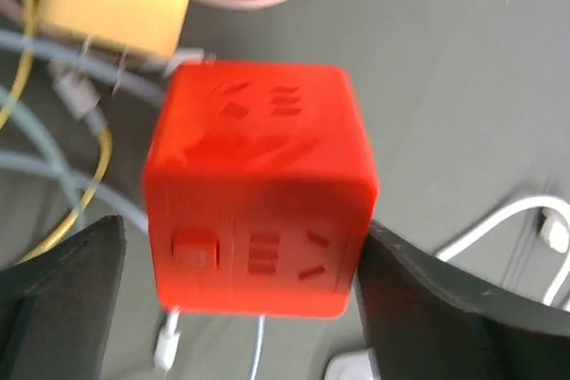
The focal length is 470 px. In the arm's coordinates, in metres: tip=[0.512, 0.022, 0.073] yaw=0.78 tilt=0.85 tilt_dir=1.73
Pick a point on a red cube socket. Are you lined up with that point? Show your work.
Red cube socket: at (255, 195)
Spot straight below the gripper: (234, 226)
Error right in the image ≈ -0.014 m (measured in the arm's xy plane; from this camera angle, the point appears right of the landing spot)
Error up in the image ≈ 0.020 m
Image right, in the arm's axes = (cos(yaw), sin(yaw)) = (cos(0.78), sin(0.78)) = (0.711, 0.703)
Image up, in the arm's axes = (-sin(yaw), cos(yaw)) = (-0.703, 0.711)
Move = error right · image right + error up · image up = -0.014 · (0.711, 0.703) + 0.020 · (-0.703, 0.711) = (-0.024, 0.004) m
Target = tip + move = (0.512, 0.022) + (-0.024, 0.004) = (0.488, 0.026) m
Distance to move = √((-0.024)² + 0.004²) = 0.024 m
Lined up (within 0.02 m)? 0.024 ≥ 0.02, so no
